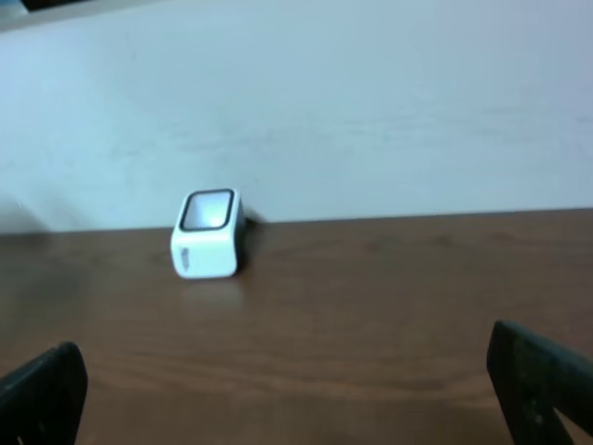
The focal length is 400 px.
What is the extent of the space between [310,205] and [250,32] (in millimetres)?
265

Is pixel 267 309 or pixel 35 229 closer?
pixel 267 309

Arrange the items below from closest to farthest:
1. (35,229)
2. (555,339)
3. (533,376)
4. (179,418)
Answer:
1. (533,376)
2. (179,418)
3. (555,339)
4. (35,229)

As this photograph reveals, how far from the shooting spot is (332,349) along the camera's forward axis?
1.310 feet

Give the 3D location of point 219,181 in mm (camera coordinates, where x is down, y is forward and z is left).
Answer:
(-67, 640, 125)

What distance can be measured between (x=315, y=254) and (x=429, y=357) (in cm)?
22.4

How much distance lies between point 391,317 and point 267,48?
377mm

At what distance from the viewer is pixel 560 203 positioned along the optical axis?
0.588 meters

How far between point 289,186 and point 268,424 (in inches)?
14.64

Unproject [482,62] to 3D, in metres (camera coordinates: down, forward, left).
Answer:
(-0.202, 0.515, -0.234)

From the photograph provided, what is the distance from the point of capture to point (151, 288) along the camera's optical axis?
52.9 cm

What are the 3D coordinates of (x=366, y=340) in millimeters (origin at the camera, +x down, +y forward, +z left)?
(118, 405, -69)

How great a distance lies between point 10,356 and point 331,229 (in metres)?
0.448

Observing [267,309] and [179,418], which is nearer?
[179,418]

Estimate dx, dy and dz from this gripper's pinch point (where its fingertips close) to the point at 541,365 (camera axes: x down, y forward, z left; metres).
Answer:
(-0.007, -0.016, -0.052)

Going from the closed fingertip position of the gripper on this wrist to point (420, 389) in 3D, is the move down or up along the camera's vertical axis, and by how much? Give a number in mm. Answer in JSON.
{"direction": "down", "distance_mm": 108}

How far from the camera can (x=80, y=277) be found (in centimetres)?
57.8

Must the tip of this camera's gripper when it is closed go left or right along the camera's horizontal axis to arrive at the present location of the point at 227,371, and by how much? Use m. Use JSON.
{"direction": "left", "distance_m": 0.061}

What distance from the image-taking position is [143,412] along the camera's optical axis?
0.352m

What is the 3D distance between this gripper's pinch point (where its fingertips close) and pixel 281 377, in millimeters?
299

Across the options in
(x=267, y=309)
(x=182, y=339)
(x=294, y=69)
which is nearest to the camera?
(x=182, y=339)

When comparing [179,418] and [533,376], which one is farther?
[179,418]

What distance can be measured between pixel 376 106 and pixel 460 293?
0.268m

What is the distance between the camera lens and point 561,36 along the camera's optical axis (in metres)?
0.494

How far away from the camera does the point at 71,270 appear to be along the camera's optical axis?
0.601 m

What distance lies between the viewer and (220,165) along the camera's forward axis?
62.6 cm

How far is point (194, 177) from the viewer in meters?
0.642
